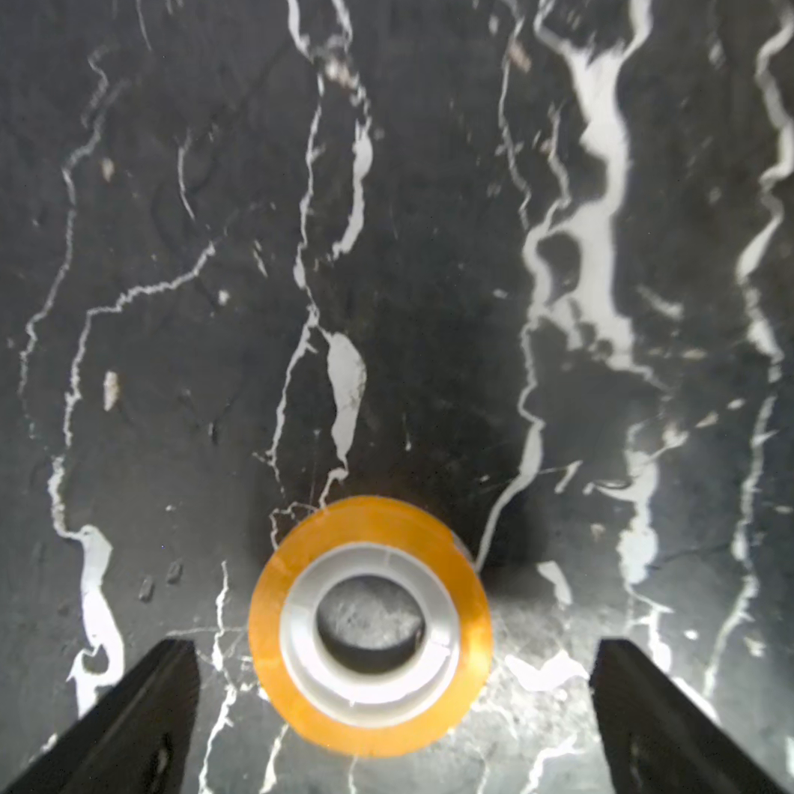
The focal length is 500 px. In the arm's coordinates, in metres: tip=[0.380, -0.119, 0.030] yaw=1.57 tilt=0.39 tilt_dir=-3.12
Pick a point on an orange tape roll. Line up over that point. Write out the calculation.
Orange tape roll: pixel (380, 716)
Where the gripper would land: (399, 605)
Offset right in the image ~ -0.004 m
Offset up in the image ~ -0.017 m
Image right, in the arm's axes = (cos(yaw), sin(yaw)) = (cos(1.57), sin(1.57)) = (0.001, 1.000)
Image up, in the arm's axes = (-sin(yaw), cos(yaw)) = (-1.000, 0.001)
Move = offset right * image right + offset up * image up = -0.004 * (0.001, 1.000) + (-0.017) * (-1.000, 0.001) = (0.017, -0.004) m
Goal = tip + move = (0.380, -0.119) + (0.017, -0.004) = (0.397, -0.123) m
Distance to move = sqrt(0.017**2 + (-0.004)**2) = 0.017 m
Lined up to begin with (within 0.02 m)? 0.017 < 0.02, so yes
